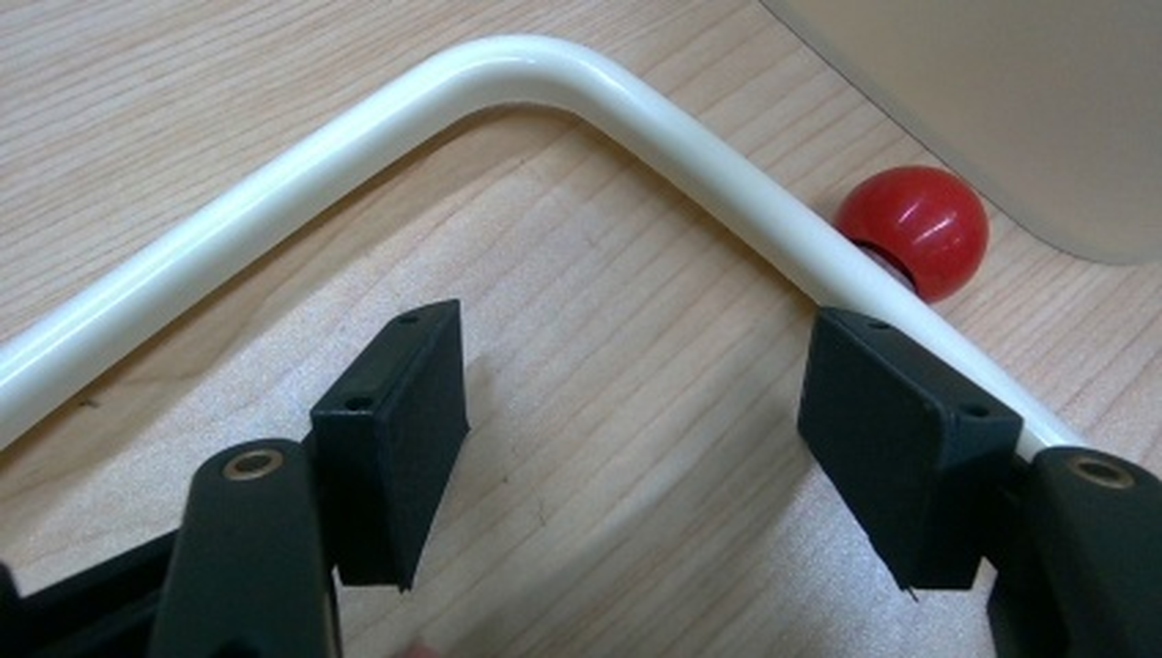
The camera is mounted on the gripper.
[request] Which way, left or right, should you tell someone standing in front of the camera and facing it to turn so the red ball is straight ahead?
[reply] left
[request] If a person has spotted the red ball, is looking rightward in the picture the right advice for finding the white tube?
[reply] no
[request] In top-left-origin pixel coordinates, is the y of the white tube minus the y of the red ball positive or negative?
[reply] negative
